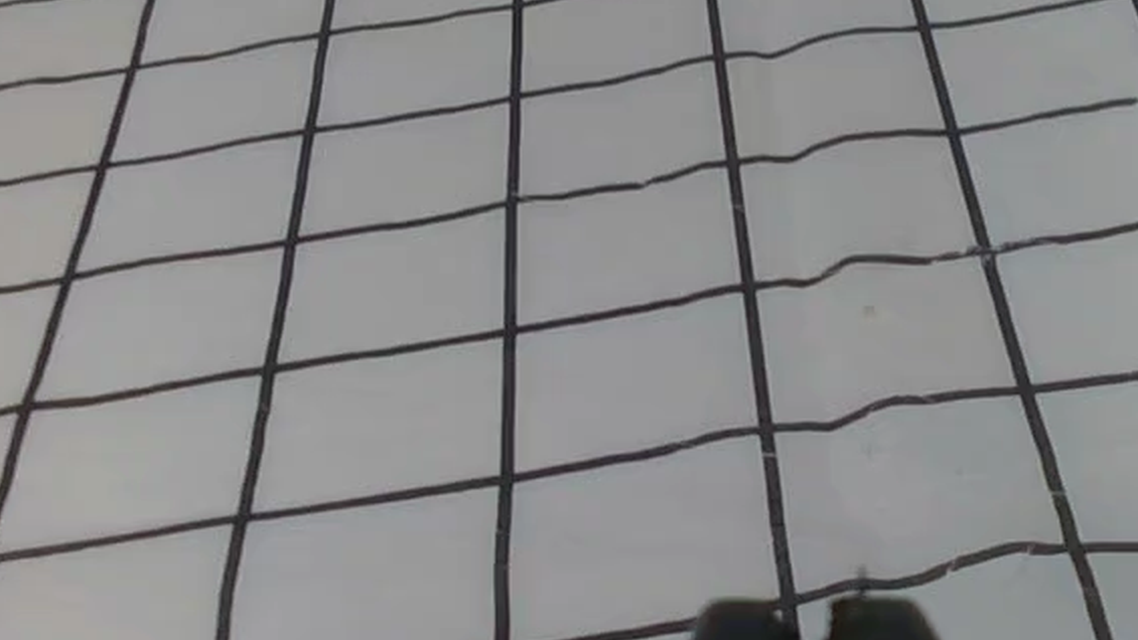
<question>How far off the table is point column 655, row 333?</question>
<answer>About 0.000 m.</answer>
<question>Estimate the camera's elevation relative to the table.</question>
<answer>About 0.236 m.</answer>
